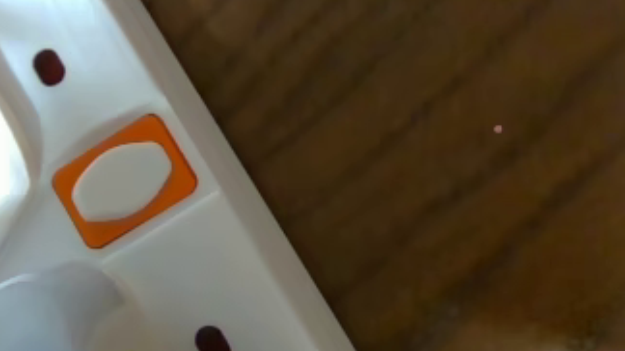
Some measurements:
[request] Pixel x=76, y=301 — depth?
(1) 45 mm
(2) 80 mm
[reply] 2
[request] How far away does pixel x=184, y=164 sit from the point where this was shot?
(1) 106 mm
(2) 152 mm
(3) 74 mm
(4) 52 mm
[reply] 1
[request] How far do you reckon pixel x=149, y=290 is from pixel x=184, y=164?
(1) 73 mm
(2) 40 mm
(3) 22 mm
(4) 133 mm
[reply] 3
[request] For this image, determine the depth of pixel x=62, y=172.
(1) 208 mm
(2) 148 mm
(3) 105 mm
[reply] 3
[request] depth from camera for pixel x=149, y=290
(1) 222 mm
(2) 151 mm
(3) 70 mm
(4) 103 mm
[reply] 4
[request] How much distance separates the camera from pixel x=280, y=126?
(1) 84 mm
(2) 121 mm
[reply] 2
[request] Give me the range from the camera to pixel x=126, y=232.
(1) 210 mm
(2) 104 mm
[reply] 2
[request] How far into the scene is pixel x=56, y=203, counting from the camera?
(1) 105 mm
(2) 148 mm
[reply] 1
